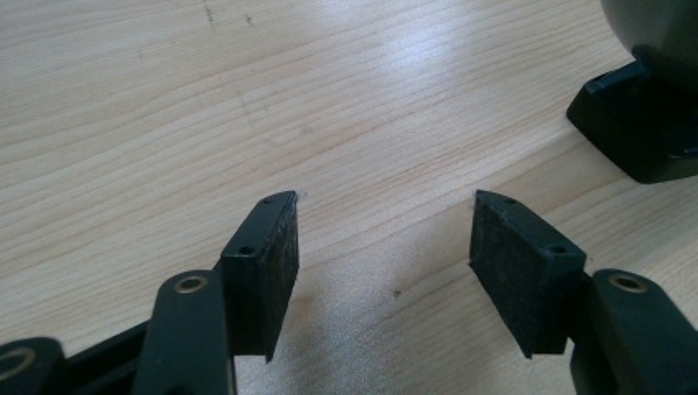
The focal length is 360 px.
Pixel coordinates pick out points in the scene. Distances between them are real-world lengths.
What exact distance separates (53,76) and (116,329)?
0.508 ft

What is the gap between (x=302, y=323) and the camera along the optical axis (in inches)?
4.32

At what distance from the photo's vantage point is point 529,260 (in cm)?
7.2

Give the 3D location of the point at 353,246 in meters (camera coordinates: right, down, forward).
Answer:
(0.002, 0.017, 0.124)

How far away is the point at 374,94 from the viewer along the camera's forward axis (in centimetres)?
16.6

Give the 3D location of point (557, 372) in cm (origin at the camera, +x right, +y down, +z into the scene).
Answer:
(5.8, 4.9, 9.9)

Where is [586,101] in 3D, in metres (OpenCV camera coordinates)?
(0.096, -0.038, 0.142)

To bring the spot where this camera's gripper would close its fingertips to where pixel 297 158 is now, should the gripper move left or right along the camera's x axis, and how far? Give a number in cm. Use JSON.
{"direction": "left", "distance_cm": 3.2}

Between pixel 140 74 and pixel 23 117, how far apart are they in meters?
0.06

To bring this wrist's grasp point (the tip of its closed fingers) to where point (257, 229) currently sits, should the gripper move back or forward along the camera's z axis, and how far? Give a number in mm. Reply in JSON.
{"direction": "back", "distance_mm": 36}

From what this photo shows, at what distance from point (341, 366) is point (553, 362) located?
0.197ft

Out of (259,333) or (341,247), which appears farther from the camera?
(341,247)

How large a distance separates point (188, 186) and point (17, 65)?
14.7 cm

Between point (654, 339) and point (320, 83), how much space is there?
0.15 metres

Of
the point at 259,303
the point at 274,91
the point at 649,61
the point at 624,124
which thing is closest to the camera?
the point at 259,303

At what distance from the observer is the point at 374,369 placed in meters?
0.10

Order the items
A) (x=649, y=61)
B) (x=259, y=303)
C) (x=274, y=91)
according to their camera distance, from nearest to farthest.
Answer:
1. (x=259, y=303)
2. (x=649, y=61)
3. (x=274, y=91)

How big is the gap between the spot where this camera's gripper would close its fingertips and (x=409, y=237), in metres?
0.02

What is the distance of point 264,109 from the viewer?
6.49 inches

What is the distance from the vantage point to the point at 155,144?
0.511 feet

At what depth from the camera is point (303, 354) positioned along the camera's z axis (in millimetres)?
105

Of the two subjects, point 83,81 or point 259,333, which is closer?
point 259,333

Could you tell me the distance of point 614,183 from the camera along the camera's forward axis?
5.22 inches

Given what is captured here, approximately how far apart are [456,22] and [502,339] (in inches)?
6.60

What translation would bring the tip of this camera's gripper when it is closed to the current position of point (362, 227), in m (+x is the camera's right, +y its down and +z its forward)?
(-0.005, 0.005, 0.015)

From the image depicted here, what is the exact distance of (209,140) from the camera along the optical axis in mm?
155
